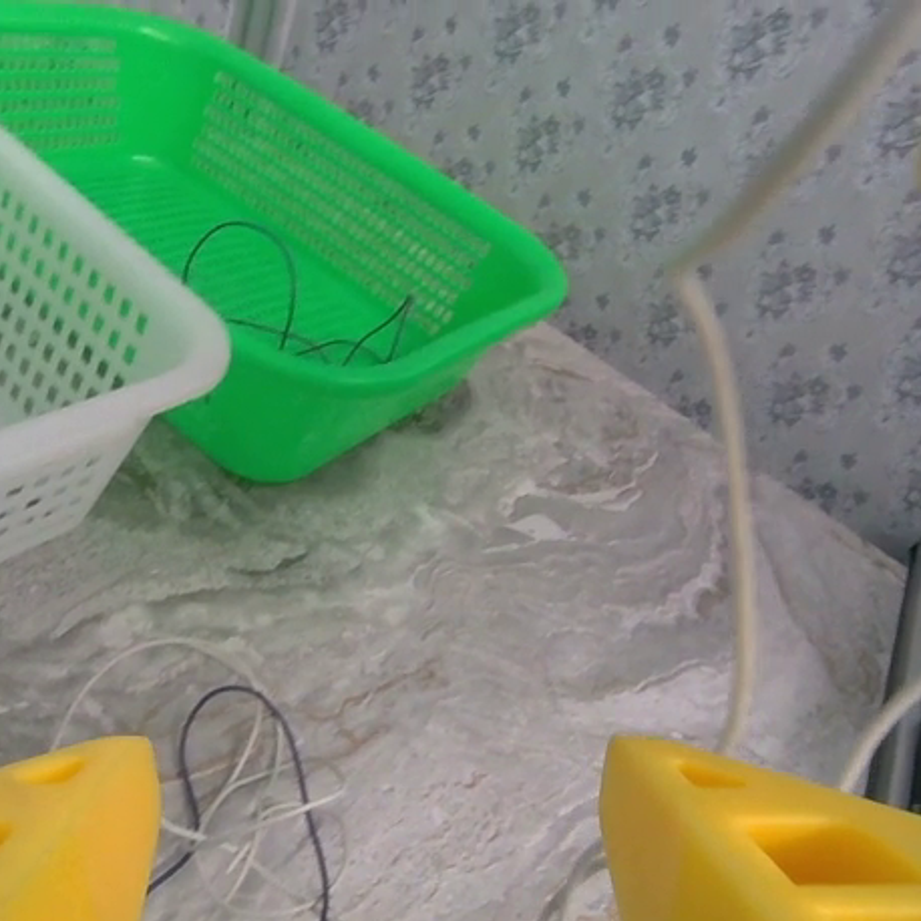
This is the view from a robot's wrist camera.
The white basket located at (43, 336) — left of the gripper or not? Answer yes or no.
Yes

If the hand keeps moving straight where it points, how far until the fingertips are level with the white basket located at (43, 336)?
About 0.255 m

